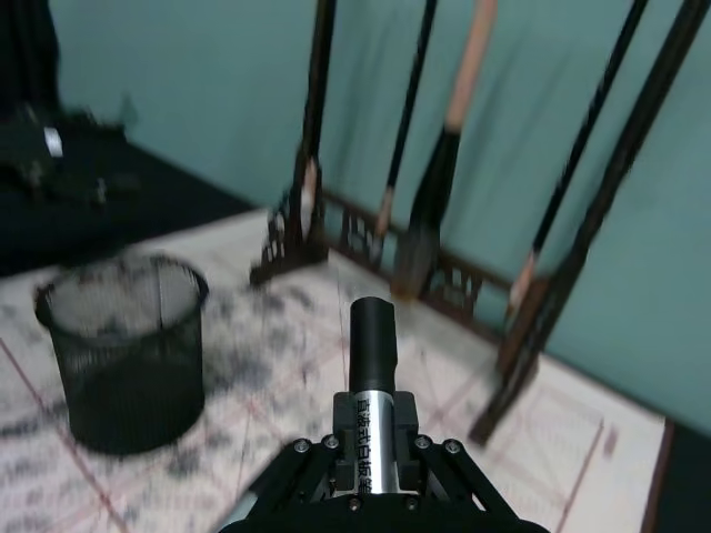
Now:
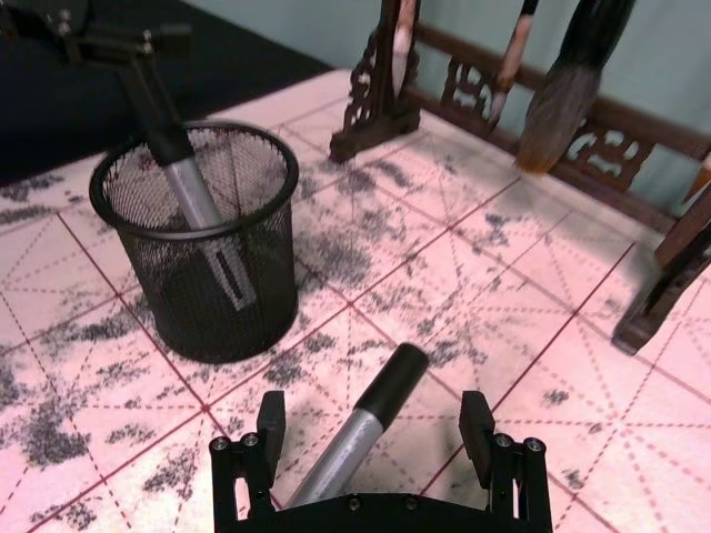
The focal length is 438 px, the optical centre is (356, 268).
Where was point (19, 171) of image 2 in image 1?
out of view
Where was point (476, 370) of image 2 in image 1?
hidden
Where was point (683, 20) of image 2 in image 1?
[507, 196]
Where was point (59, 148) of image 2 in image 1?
[2, 266]
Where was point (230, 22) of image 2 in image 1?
[177, 168]
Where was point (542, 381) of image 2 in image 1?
hidden
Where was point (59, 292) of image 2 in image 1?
out of view
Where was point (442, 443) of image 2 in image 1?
hidden
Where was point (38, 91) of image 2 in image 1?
out of view
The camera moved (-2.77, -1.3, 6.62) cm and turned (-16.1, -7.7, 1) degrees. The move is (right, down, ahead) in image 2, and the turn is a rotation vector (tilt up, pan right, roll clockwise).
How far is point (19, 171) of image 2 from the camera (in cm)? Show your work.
Same point in image 1: out of view, so can't triangulate
Depth ≈ 32.3 cm
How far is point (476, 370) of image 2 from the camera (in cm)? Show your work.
Same point in image 1: hidden, so can't triangulate
Depth ≈ 24.2 cm
